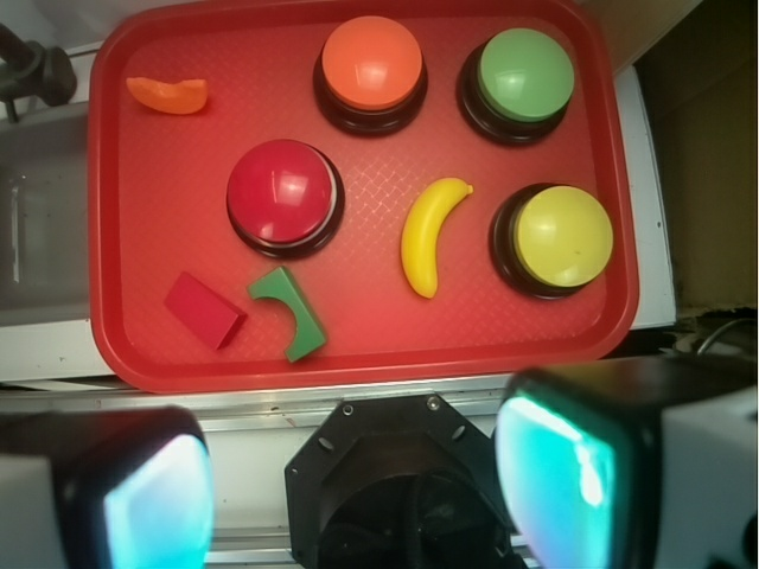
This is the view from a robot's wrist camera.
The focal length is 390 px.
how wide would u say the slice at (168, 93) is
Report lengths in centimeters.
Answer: approximately 2.2 cm
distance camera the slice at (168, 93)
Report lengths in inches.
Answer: approximately 11.2 in
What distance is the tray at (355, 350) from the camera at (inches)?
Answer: approximately 11.6 in
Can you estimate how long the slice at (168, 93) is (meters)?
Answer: approximately 0.058 m
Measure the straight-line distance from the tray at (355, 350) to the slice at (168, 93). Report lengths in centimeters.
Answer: approximately 24.0 cm
